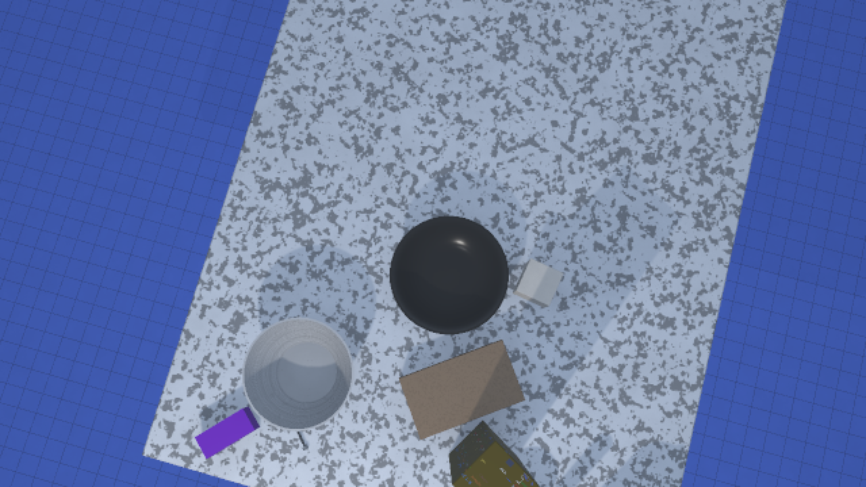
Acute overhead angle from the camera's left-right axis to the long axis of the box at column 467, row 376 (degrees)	20°
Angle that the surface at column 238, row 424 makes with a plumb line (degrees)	90°
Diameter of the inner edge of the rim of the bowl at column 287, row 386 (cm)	12.5 cm
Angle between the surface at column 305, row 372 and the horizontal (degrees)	0°
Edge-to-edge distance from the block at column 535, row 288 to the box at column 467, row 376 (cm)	6.0 cm
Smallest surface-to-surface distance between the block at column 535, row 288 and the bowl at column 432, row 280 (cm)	1.1 cm
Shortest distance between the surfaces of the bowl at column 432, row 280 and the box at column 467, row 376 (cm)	2.5 cm
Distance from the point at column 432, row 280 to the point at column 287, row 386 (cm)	22.2 cm
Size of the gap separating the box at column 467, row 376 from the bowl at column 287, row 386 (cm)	5.8 cm
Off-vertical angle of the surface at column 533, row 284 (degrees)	90°
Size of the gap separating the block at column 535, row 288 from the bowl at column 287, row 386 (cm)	21.2 cm
